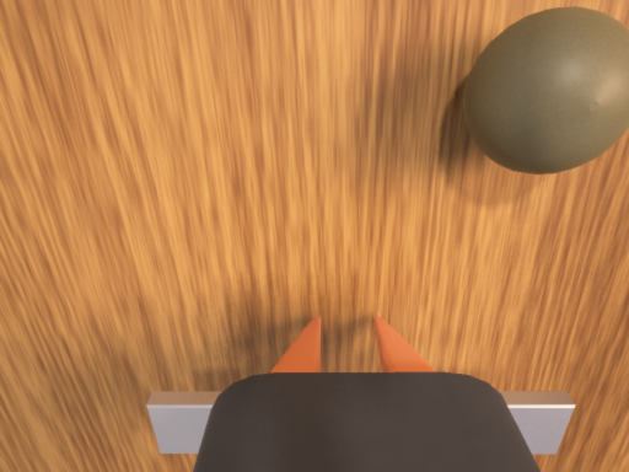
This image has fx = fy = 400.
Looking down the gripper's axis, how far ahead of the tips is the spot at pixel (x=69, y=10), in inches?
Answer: 0.2 in
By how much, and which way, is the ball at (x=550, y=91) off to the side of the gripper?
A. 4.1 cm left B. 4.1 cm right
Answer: B
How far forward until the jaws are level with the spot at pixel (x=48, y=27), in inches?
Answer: 0.2 in
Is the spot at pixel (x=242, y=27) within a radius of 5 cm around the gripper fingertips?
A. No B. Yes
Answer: A
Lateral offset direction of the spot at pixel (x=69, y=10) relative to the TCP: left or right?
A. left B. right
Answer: A
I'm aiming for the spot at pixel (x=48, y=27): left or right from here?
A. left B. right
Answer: A
